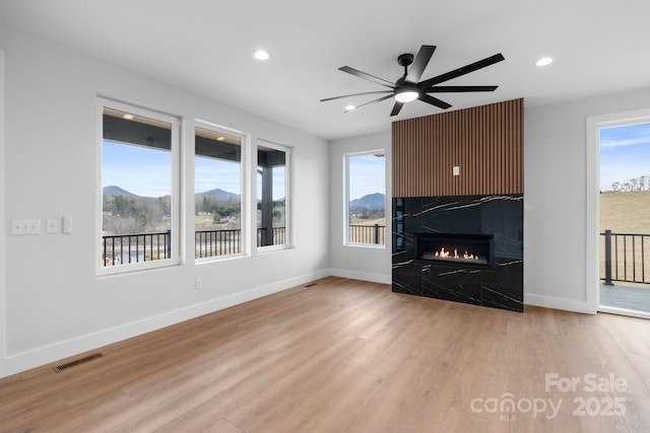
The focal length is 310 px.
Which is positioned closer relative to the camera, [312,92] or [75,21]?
[75,21]

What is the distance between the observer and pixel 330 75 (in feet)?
11.0

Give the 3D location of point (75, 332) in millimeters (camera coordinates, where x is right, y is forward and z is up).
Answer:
(-2307, 2854, -1071)

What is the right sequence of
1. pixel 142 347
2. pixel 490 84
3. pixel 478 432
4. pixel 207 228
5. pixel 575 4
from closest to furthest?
pixel 478 432
pixel 575 4
pixel 142 347
pixel 490 84
pixel 207 228

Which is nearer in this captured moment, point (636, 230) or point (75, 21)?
point (75, 21)

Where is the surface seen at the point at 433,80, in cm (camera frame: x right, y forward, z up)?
(93, 266, 117)

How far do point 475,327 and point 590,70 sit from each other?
3015mm

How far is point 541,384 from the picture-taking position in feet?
7.70

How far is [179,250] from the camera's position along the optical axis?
3.83 meters

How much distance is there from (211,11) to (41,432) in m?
3.00

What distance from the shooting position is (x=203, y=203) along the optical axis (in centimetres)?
418

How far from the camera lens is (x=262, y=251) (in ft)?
16.5

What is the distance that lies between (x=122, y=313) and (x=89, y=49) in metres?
2.56

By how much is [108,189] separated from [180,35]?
1.76m

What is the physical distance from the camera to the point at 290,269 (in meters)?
5.41

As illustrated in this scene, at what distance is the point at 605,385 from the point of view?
2.33 m

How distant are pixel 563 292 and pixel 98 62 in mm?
6108

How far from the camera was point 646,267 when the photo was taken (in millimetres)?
4016

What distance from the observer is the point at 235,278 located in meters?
4.40

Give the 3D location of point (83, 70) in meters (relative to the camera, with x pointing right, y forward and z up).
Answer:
(-2.28, 2.91, 1.38)

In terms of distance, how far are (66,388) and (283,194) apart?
3.84 meters

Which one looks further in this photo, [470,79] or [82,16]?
[470,79]

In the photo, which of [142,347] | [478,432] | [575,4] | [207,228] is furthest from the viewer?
[207,228]
